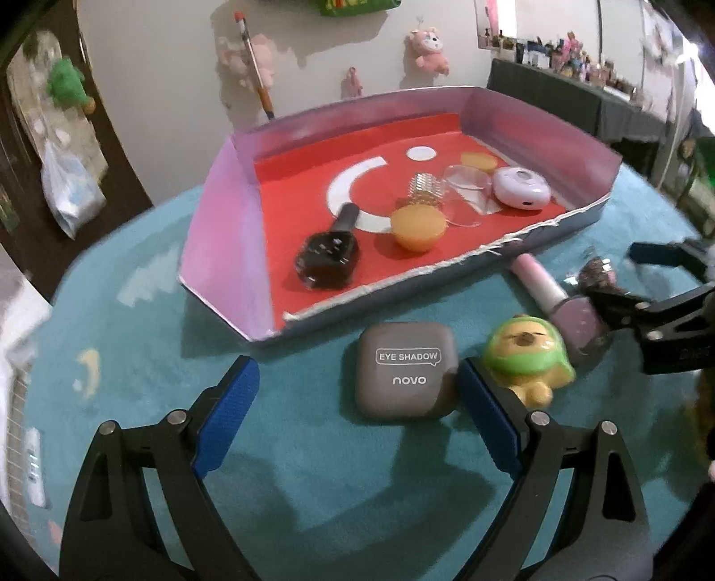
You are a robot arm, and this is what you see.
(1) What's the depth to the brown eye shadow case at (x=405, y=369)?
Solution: around 11.7 centimeters
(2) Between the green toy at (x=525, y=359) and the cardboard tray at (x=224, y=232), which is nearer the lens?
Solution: the green toy
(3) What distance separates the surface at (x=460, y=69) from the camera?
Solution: around 97.3 centimeters
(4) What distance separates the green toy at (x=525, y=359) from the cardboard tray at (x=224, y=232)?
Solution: around 18.3 centimeters
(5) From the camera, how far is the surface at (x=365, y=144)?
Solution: around 28.1 centimeters
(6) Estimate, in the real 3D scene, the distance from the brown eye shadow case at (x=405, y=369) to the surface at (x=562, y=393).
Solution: around 9.0 centimeters
